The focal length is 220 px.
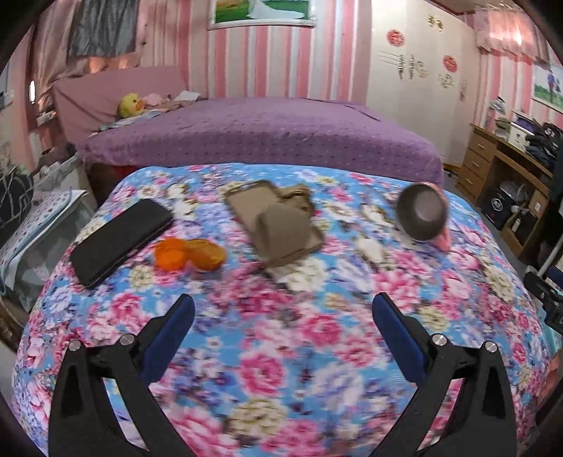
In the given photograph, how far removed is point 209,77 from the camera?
2192 millimetres

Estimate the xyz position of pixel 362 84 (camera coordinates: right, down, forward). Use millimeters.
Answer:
(886, -1603, 1863)

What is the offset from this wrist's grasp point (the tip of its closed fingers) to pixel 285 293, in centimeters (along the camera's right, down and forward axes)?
(0.3, 2.3, 6.3)

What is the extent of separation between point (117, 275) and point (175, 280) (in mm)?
76

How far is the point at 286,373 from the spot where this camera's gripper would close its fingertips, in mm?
70

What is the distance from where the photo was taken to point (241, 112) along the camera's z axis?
1.087 m

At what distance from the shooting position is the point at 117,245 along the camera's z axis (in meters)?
0.204

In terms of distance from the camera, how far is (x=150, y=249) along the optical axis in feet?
0.733

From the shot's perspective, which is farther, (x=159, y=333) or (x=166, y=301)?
(x=166, y=301)

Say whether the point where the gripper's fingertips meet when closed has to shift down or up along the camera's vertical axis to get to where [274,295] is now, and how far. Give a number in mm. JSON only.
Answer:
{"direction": "down", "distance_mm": 24}

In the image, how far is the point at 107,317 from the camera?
0.146 m

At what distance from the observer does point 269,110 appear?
114.2 centimetres

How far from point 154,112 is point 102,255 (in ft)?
5.793

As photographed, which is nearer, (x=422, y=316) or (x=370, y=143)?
(x=422, y=316)

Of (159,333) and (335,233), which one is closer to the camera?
(159,333)

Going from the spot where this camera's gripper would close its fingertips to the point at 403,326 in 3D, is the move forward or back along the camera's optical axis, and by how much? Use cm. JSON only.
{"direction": "back", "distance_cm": 5.6}

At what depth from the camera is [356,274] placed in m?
0.212

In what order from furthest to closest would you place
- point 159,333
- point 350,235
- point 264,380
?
point 350,235, point 264,380, point 159,333

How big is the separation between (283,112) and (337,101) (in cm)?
179.3

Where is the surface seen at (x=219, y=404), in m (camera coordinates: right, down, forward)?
(-0.044, 0.121, 0.110)

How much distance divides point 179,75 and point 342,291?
3140mm

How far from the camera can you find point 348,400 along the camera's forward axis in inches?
4.53

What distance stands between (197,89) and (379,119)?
238.0 cm

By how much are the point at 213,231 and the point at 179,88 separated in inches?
112.18

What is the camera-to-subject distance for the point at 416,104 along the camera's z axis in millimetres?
1745

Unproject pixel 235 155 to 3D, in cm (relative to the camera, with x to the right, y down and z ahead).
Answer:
(-19.8, -32.6, 87.8)

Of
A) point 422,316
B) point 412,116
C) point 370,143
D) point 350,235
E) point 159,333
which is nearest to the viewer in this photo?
point 159,333
